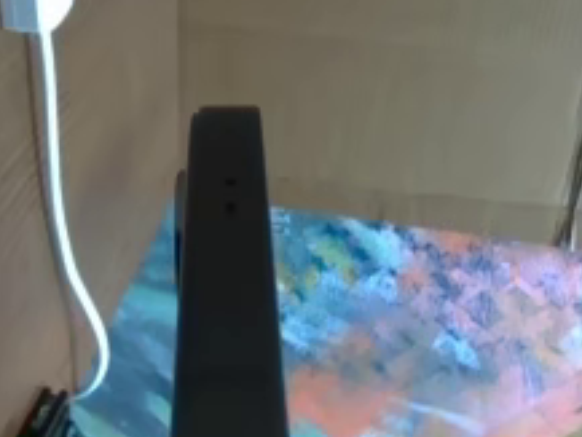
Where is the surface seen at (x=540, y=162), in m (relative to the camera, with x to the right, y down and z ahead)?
(0.257, -0.059, 0.919)

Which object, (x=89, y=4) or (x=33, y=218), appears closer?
(x=33, y=218)

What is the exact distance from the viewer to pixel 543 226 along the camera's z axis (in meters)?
0.957

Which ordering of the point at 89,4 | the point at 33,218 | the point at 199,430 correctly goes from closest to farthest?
the point at 199,430
the point at 33,218
the point at 89,4

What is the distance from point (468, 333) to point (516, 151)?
0.244m

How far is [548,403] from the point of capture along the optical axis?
1081mm

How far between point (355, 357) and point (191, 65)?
0.418 metres

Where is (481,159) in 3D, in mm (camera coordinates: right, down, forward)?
(198, -63, 927)

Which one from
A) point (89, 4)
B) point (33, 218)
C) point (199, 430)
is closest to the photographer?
point (199, 430)

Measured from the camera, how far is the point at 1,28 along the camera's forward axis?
49.3 cm

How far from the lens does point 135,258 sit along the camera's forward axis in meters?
0.849

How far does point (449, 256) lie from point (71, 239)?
482 mm

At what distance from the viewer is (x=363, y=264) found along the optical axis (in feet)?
3.329

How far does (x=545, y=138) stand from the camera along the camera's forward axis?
90.5 centimetres

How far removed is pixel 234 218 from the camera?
0.105 metres

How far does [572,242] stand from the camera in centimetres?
96.3

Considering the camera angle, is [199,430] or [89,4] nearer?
[199,430]

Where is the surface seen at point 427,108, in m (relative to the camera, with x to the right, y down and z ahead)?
(0.139, -0.114, 0.907)

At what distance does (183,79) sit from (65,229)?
1.157 feet

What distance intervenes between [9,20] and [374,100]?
1.590ft

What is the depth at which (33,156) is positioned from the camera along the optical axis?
56.7 cm

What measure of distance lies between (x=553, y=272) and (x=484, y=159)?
16.1 cm
